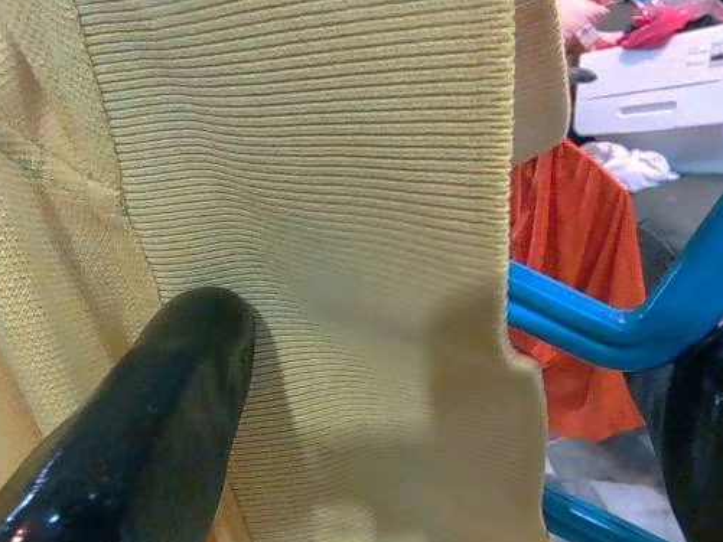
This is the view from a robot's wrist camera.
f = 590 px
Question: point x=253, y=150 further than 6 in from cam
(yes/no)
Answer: No.

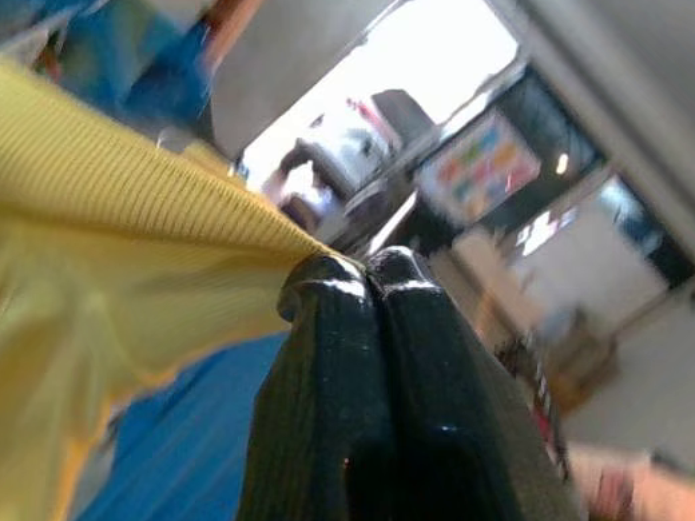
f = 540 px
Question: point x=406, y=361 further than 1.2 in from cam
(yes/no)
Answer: Yes.

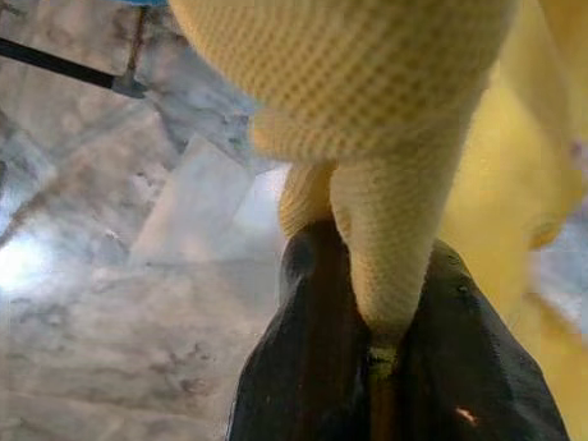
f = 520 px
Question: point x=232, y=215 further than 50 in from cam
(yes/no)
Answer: No.

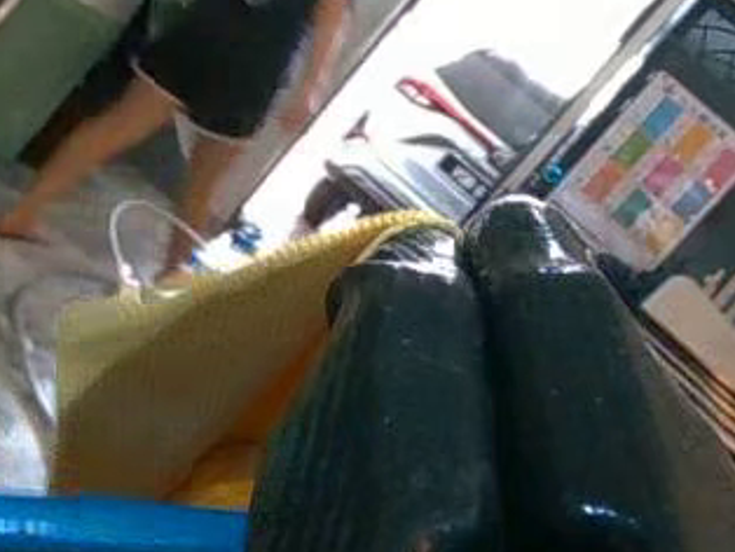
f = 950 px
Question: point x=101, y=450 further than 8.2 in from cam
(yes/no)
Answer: No.

